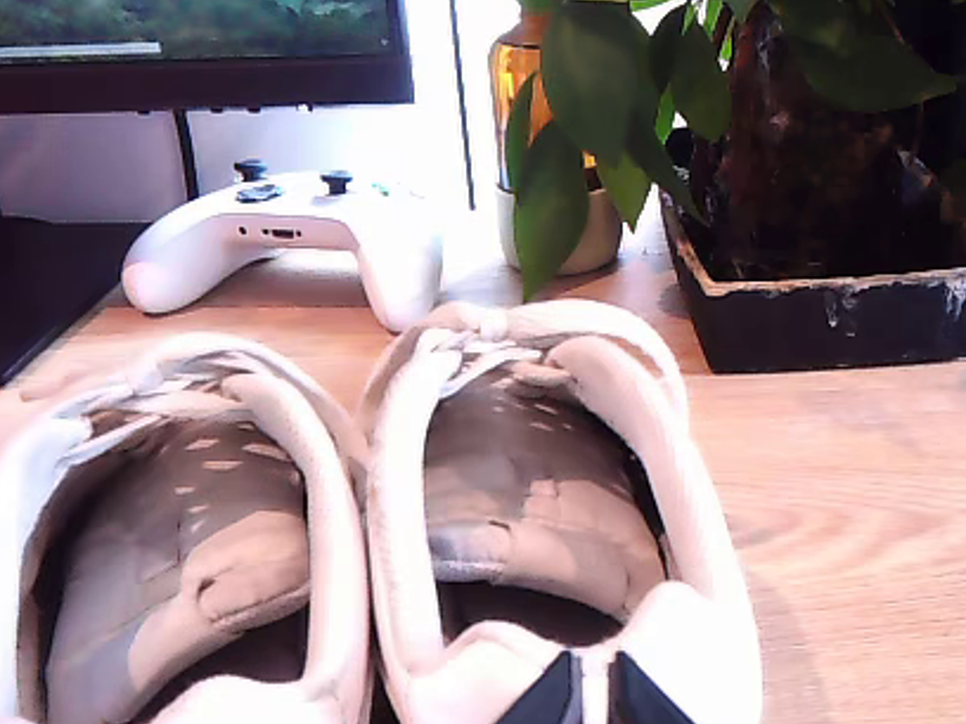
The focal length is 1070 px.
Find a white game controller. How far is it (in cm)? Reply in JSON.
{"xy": [263, 216], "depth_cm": 51.3}
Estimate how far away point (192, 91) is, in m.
0.43
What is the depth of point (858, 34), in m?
0.41
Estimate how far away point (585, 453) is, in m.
0.28
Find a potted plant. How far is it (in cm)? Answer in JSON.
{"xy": [822, 251], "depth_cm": 49.6}
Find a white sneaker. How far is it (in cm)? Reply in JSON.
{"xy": [100, 595], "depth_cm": 24.7}
